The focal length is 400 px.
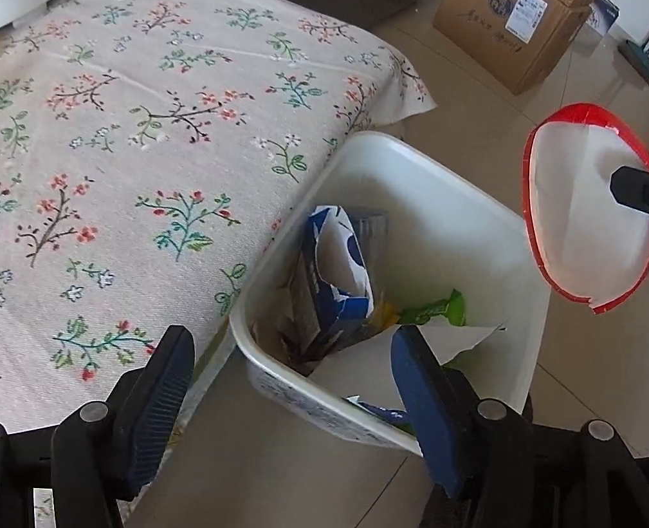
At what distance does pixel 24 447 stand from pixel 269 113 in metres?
0.232

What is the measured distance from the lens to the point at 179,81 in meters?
0.242

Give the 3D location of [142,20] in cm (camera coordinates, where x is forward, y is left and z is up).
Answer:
(26.9, 15.6, 21.0)

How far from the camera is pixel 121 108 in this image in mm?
221

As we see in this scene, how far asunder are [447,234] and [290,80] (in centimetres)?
21.0

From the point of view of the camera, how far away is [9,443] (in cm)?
6.0

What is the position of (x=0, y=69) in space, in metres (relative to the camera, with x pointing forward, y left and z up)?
(0.215, 0.268, 0.157)

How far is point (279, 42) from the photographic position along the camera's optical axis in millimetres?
283

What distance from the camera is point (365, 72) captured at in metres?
0.285

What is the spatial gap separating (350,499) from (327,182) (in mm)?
390

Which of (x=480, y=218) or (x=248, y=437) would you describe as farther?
(x=248, y=437)

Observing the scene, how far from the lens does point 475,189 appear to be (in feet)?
1.071

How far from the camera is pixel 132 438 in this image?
0.222 feet

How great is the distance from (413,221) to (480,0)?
0.814 metres

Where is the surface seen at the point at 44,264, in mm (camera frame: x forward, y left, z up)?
(168, 145, -3)

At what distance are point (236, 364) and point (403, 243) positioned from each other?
24.3 centimetres

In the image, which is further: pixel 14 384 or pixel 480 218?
pixel 480 218

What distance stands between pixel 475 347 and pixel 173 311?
1.001ft

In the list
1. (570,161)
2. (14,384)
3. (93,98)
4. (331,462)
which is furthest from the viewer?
(331,462)

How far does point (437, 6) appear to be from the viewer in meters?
1.002

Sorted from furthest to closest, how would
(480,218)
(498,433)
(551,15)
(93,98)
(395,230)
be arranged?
(551,15), (395,230), (480,218), (93,98), (498,433)

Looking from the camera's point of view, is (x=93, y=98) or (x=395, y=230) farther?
(x=395, y=230)

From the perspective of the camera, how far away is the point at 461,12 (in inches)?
33.69
